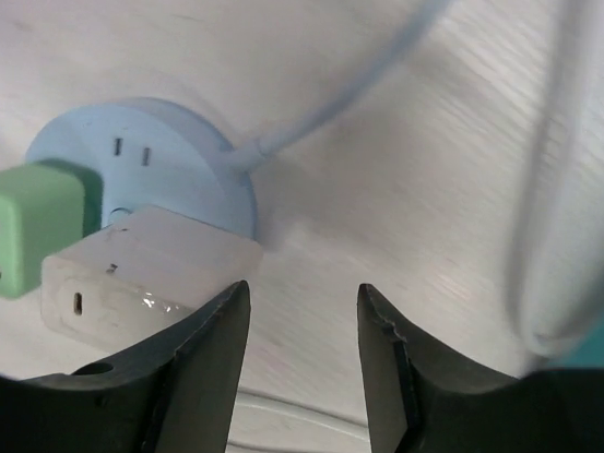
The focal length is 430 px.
The depth of the spot at (514,355) is 20.0 centimeters.
Looking through the camera, the spot at (99,63) is about 19.8 centimeters away.
Along the camera's viewing axis, the spot at (328,72) is 17.8 centimeters out.
Of the spot at (105,302) and the spot at (94,23), the shallower in depth is the spot at (105,302).
The z-distance from the camera to the spot at (198,306) is 13.5 centimeters.
The distance from the camera to the spot at (280,139) is 19.1 centimeters.
